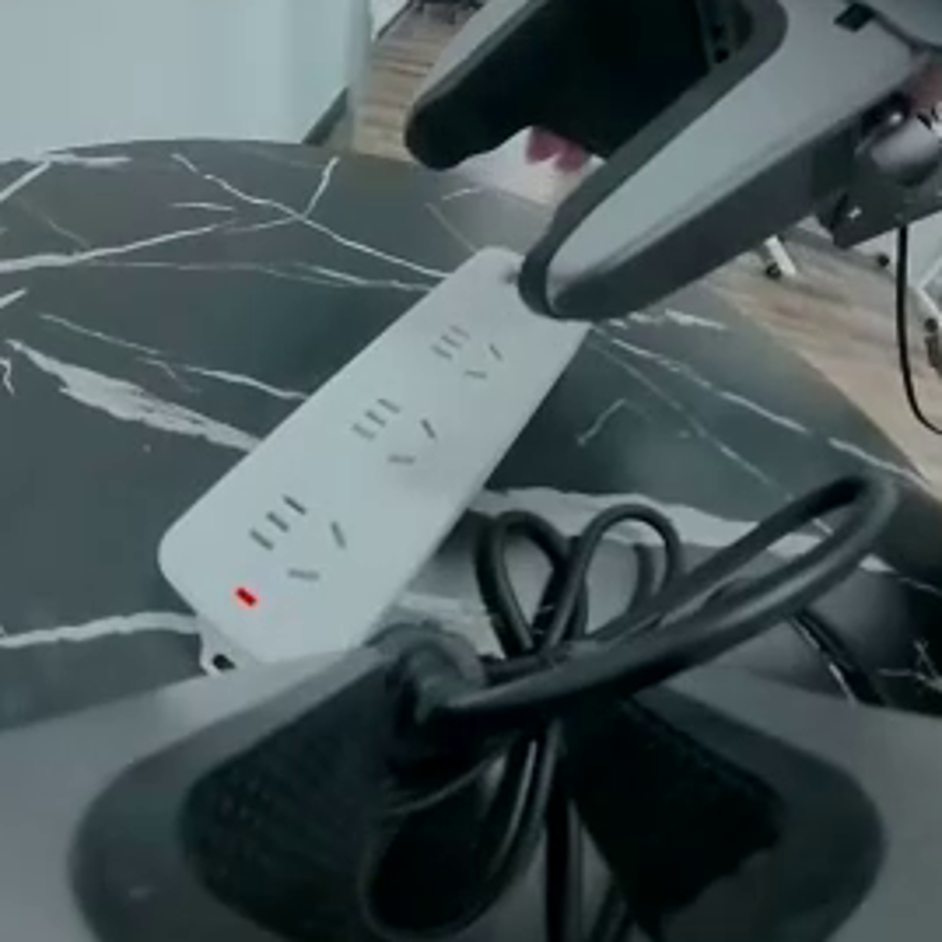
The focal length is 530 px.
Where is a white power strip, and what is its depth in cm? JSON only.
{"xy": [334, 513], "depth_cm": 12.8}
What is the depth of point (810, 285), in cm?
196.1
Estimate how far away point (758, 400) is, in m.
0.24
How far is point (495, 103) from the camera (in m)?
0.14
